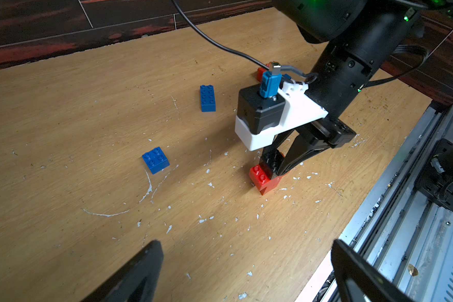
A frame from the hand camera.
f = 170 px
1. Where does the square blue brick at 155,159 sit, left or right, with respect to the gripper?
My answer: left.
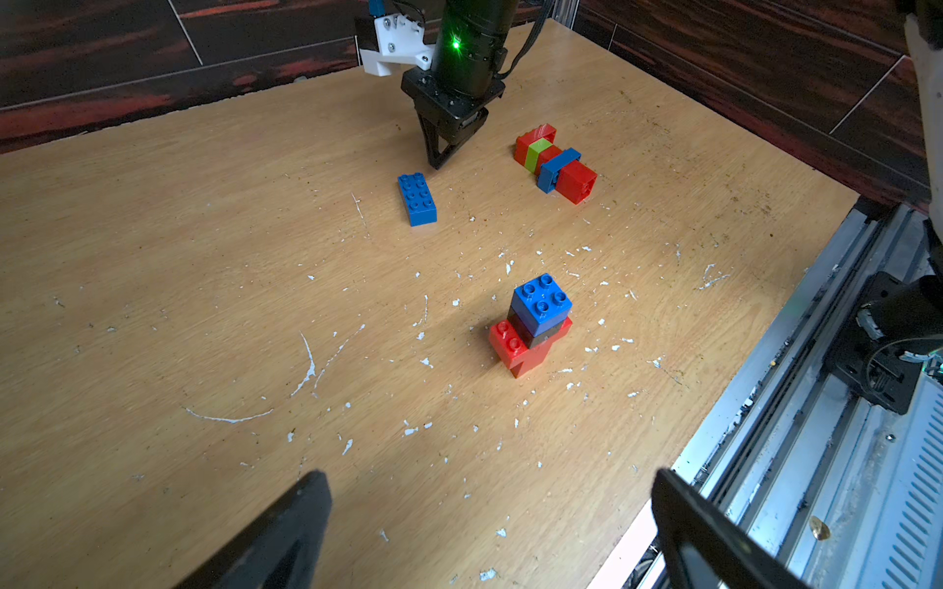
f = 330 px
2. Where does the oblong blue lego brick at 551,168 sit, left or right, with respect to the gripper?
My answer: right.
